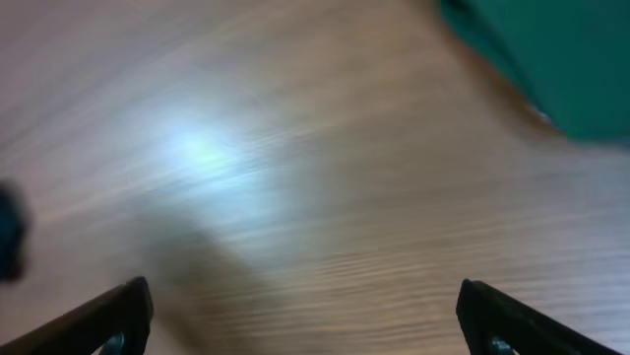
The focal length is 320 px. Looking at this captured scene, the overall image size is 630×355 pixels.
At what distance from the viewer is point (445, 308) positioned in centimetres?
29.1

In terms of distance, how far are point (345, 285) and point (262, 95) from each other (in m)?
0.216

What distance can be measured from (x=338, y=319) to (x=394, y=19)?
29.8 centimetres

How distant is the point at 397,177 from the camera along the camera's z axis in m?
0.300

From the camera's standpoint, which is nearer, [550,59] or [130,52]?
[550,59]

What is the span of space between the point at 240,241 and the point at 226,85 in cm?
17.6

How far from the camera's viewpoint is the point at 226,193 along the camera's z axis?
0.365 meters

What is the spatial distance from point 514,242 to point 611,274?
0.228 ft

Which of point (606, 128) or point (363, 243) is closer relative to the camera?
point (606, 128)

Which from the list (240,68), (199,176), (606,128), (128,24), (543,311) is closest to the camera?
(606,128)

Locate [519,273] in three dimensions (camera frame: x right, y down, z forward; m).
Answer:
(0.177, 0.083, 0.269)

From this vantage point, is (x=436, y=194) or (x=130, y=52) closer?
(x=436, y=194)

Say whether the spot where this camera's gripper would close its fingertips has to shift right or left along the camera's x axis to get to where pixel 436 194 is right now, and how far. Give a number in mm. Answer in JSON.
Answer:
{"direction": "right", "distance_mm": 113}

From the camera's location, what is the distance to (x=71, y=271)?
18.31 inches

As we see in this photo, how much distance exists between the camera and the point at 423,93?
0.942 ft

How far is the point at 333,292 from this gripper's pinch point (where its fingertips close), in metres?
0.249

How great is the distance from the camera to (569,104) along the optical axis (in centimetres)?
21.8

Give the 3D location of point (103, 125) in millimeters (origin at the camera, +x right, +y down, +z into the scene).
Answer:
(-279, -68, 425)

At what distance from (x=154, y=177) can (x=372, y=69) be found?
0.293 metres

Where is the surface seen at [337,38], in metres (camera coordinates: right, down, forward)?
(0.025, -0.134, 0.311)

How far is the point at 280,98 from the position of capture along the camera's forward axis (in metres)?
0.335

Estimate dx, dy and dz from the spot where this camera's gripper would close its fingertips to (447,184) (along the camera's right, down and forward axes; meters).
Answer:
(0.121, -0.027, 0.190)

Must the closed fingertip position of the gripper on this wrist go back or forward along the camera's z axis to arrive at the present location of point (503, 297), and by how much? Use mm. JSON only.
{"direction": "back", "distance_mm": 17}

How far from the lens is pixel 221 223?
0.369 metres

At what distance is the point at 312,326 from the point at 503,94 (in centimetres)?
28.8

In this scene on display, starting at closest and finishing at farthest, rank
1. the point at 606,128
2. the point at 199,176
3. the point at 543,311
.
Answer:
the point at 606,128 → the point at 543,311 → the point at 199,176

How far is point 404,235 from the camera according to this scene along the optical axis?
300 mm
